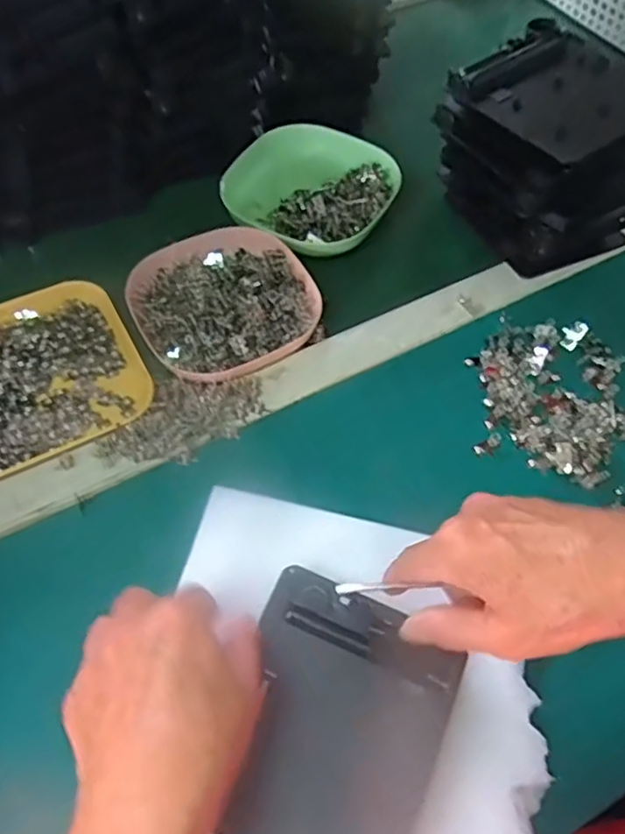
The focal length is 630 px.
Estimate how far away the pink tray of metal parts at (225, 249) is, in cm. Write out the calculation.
Edge pixels: (143, 340), (308, 271)
Physical span: about 14.0 cm
Span in pixels = sqrt((308 - 143)^2 + (340 - 271)^2) = 179 px
Depth = focal length * physical span / span in pixels = 630 * 14.0 / 179 = 49.3 cm
